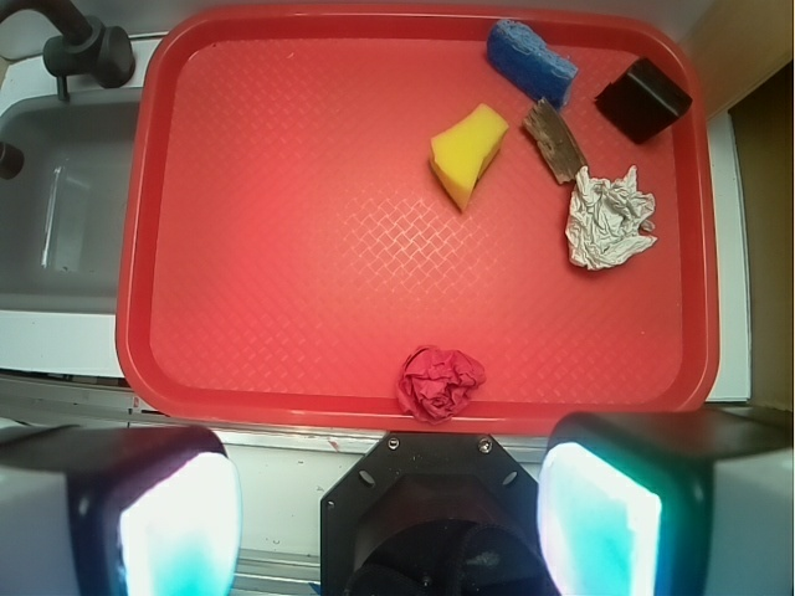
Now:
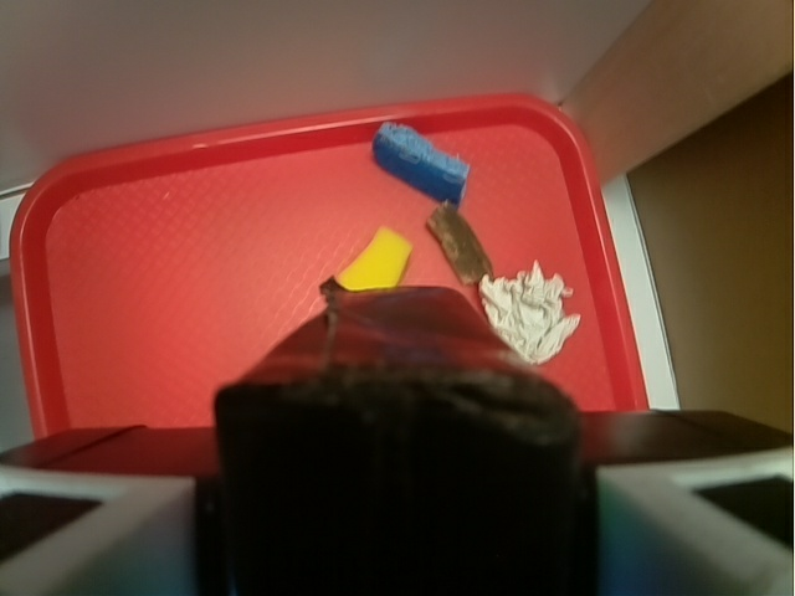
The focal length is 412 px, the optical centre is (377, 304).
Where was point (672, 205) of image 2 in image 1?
[773, 152]
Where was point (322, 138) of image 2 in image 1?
[440, 27]
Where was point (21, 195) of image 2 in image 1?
[160, 38]
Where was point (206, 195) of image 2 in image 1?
[325, 61]
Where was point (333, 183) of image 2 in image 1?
[442, 70]
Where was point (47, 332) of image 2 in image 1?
[161, 151]
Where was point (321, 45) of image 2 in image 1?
out of view
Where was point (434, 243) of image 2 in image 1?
[529, 144]
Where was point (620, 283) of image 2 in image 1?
[710, 218]
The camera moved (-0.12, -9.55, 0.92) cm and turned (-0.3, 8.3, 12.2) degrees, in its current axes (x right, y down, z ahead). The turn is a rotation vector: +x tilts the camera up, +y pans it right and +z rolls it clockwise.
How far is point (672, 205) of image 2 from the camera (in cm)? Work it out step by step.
Match in image 1: (773, 152)
Lens distortion: too large to triangulate
Depth ≈ 29.9 cm
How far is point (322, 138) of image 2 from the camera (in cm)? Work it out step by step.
Match in image 1: (440, 27)
Lens distortion: too large to triangulate
Depth ≈ 29.6 cm
